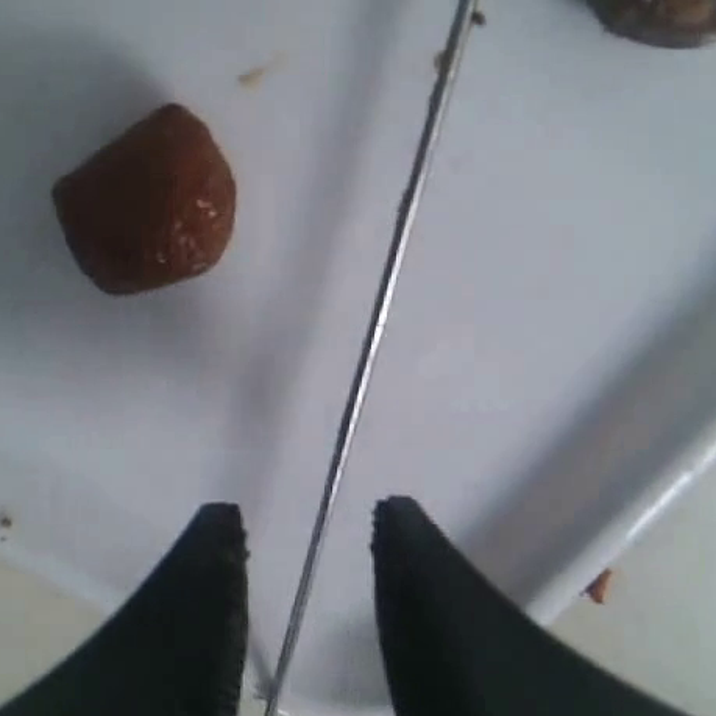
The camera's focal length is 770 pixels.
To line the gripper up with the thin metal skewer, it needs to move 23 millimetres right.
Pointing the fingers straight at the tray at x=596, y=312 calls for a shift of 49 millimetres right and 34 millimetres up.
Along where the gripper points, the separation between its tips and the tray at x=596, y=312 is 21 millimetres.
